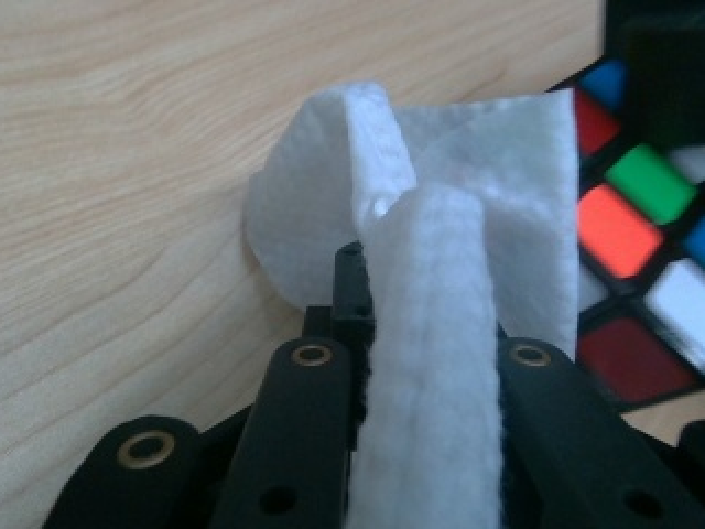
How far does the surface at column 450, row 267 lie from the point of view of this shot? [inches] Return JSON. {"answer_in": 2.6}
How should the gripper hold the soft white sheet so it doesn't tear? Grip it gently and avoid tugging
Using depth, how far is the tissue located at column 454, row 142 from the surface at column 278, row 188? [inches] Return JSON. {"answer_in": 1.4}
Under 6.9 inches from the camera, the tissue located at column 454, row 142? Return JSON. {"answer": true}
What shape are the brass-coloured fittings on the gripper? Round rings
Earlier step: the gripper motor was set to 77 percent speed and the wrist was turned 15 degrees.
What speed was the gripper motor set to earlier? 77 percent
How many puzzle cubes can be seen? One
